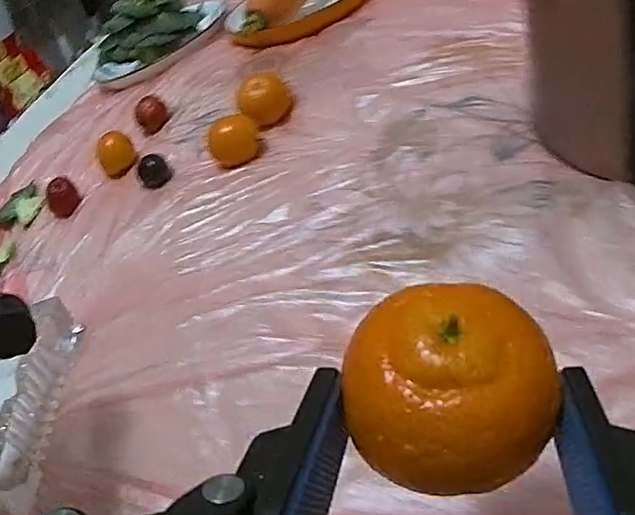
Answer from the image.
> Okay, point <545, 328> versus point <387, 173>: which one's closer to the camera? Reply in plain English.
Point <545, 328> is nearer the lens.
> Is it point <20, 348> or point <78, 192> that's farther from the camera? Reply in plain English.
Farther: point <78, 192>
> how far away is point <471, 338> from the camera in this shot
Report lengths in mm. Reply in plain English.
Around 97 millimetres.
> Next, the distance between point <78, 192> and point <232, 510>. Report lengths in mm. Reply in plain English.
About 458 millimetres, straight-line.
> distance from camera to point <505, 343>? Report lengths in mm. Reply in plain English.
Maybe 97 millimetres.
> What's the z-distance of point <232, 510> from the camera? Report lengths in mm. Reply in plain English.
That's 78 millimetres.
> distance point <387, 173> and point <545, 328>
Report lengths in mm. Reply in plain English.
I get 149 millimetres.
